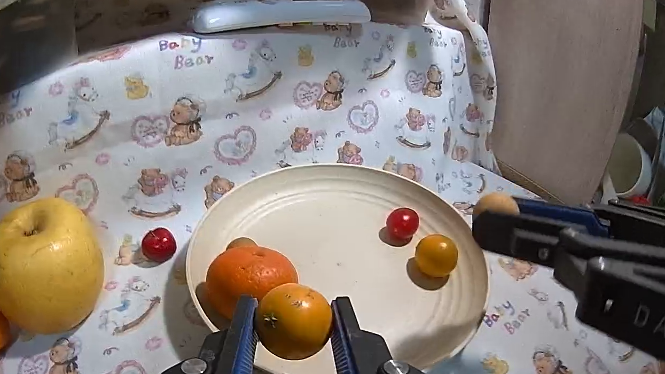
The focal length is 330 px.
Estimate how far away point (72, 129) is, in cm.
17.9
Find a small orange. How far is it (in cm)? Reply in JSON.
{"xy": [295, 321], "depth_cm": 9.9}
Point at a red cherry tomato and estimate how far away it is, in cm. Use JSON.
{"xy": [402, 224], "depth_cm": 22.8}
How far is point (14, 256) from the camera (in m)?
0.136
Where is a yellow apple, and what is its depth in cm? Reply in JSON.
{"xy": [42, 264], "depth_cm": 14.4}
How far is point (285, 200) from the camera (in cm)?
26.4
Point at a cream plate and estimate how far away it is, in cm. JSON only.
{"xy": [344, 206], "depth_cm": 26.4}
